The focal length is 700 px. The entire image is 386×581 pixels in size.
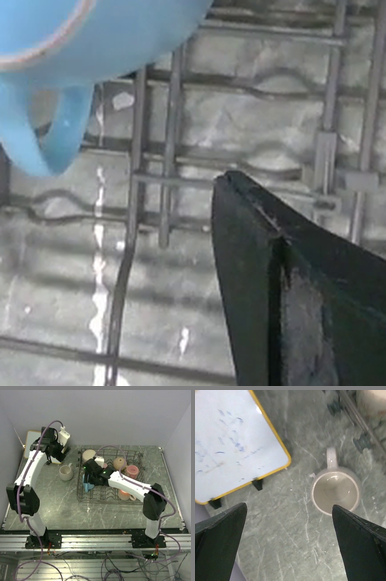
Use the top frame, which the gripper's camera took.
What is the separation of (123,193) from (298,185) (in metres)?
0.068

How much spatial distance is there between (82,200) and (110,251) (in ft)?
0.081

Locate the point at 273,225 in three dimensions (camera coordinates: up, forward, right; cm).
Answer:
(-0.5, 11.4, 1.2)

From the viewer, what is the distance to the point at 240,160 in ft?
0.908

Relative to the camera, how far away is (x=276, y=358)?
0.105m

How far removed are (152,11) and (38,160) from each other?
0.063 metres

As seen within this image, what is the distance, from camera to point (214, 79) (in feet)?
0.880

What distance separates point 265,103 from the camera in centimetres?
26.9

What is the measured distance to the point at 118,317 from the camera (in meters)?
0.302

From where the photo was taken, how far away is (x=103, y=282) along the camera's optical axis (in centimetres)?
29.7

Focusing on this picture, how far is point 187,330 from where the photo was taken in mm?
300

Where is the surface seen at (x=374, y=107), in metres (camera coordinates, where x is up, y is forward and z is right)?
(0.032, 0.265, 0.066)

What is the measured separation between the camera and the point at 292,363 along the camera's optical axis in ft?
0.318

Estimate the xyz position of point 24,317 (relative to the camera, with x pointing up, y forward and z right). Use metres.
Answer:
(-0.054, 0.306, -0.074)

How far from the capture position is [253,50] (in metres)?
0.264
